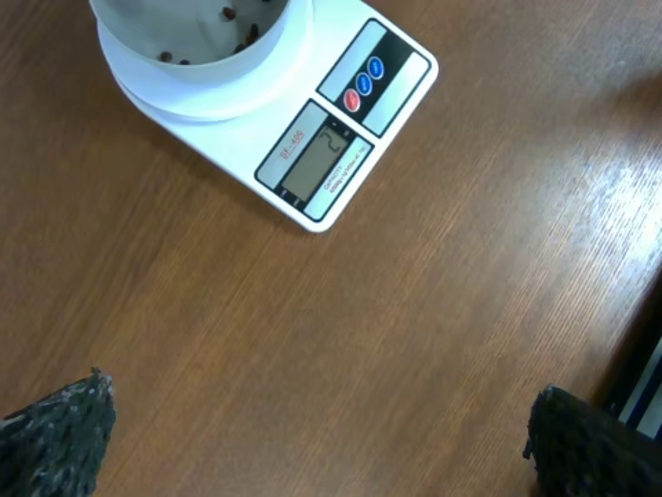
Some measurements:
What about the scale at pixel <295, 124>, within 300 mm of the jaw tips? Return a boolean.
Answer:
True
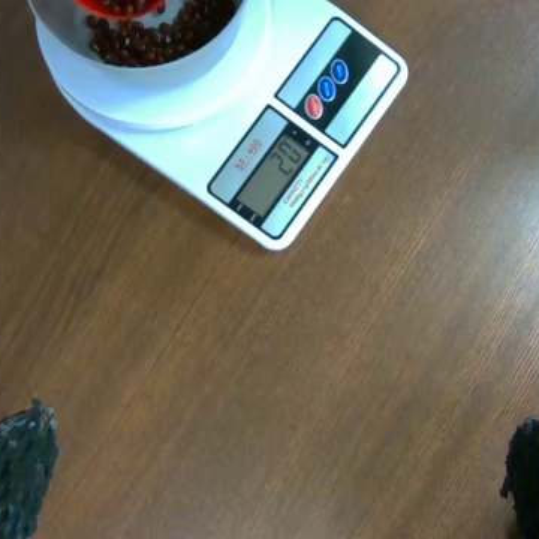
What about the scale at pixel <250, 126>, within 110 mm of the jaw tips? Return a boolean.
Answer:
False
